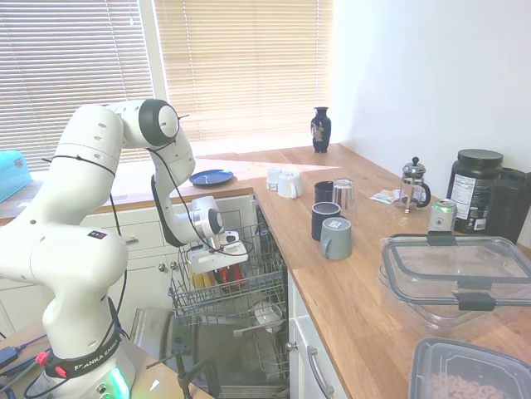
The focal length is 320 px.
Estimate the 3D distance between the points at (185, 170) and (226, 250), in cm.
37.0
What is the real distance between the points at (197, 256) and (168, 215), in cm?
22.1
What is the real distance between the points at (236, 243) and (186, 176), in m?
0.338
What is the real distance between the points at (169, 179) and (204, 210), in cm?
17.2
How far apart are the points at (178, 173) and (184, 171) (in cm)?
1.6
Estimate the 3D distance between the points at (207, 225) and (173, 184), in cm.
17.4
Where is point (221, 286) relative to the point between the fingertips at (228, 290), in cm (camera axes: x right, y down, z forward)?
-2.5, -1.9, -1.6
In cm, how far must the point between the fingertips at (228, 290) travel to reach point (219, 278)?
6.0
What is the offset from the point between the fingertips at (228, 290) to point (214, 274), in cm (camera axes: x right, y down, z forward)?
-4.7, -6.1, -2.2
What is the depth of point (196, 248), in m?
1.133
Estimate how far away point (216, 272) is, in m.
1.137
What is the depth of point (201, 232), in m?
0.998
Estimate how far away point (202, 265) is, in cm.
112.2
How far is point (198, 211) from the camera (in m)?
1.011
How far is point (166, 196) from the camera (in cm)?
92.1
